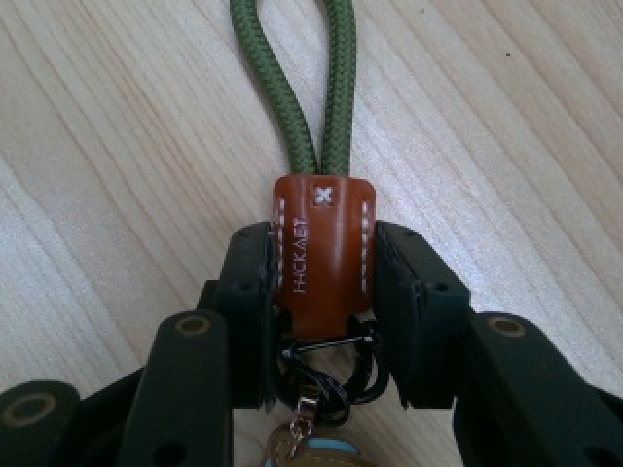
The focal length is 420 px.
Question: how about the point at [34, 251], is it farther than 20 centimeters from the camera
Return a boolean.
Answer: False

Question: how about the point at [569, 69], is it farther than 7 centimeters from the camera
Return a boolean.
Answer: True

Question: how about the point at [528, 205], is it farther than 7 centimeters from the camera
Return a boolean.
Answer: True

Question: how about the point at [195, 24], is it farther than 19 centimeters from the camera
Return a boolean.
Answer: False

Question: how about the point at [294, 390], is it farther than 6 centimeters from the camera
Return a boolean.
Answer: True

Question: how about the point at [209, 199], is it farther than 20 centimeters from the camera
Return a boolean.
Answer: False

